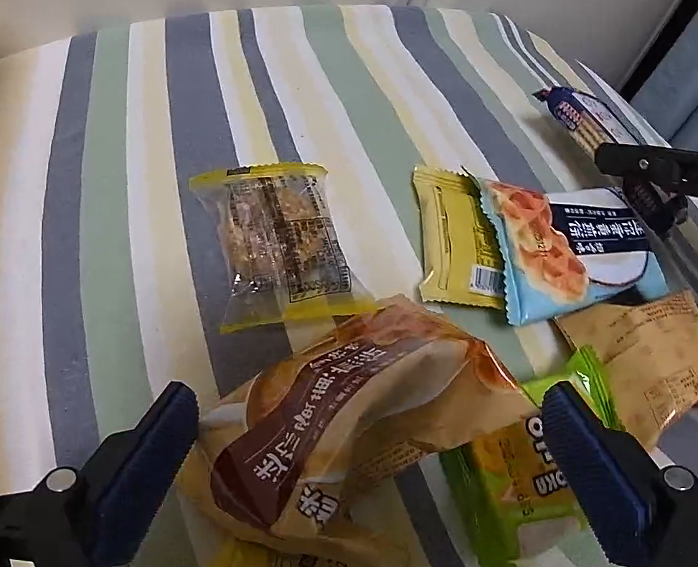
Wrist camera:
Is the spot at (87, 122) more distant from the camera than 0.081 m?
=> Yes
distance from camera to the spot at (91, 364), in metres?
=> 0.136 m
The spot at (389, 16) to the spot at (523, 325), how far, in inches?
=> 9.6 in
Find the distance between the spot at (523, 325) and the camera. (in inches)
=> 6.7 in
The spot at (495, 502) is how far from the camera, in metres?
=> 0.117 m
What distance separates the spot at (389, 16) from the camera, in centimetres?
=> 28.3 cm
